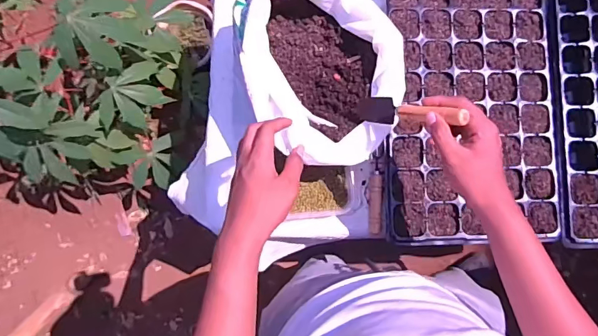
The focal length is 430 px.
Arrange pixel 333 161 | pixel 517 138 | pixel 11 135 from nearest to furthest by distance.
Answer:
1. pixel 333 161
2. pixel 517 138
3. pixel 11 135

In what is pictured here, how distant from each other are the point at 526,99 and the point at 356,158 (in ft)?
1.03

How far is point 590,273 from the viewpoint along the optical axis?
133.8 centimetres

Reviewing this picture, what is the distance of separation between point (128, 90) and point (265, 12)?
53.0 centimetres

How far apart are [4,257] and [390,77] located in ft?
4.92

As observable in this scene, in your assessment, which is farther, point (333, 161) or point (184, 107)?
point (184, 107)

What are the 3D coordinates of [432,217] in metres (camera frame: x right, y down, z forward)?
(0.205, 0.075, 0.640)

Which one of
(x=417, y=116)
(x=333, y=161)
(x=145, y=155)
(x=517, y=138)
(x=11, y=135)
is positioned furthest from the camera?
(x=145, y=155)

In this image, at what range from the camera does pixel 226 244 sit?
456 mm

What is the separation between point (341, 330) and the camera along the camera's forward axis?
0.39 m

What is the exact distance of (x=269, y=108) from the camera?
0.58 meters

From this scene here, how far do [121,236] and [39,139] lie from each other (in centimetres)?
58.5

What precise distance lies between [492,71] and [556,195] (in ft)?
0.72

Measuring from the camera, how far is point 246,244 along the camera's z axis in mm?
453

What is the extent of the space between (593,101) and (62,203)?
1.50 m

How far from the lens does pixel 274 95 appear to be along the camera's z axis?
57.4 centimetres

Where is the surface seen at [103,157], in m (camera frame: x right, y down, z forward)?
(-0.439, -0.028, 1.056)

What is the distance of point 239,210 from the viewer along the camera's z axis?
46.5 centimetres

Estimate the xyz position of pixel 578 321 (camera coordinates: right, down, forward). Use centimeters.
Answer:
(27.1, 14.9, 39.1)

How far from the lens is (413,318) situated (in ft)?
1.23

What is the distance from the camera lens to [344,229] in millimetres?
698
